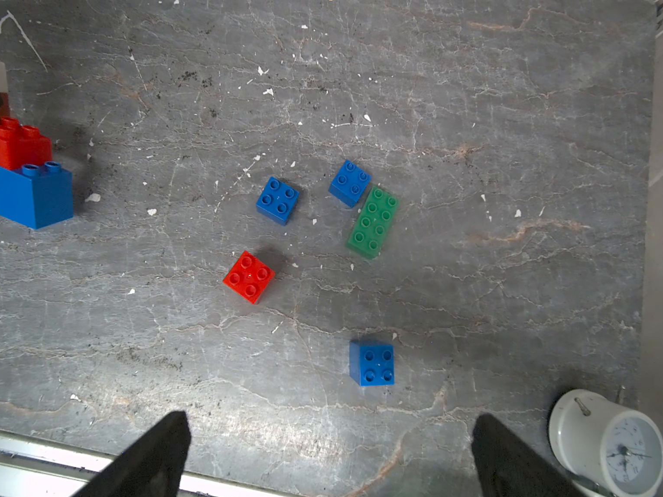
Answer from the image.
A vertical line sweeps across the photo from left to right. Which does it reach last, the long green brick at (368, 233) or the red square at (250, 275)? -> the long green brick
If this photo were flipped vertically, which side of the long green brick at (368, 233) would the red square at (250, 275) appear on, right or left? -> left
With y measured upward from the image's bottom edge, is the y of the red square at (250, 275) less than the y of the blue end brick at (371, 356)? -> no
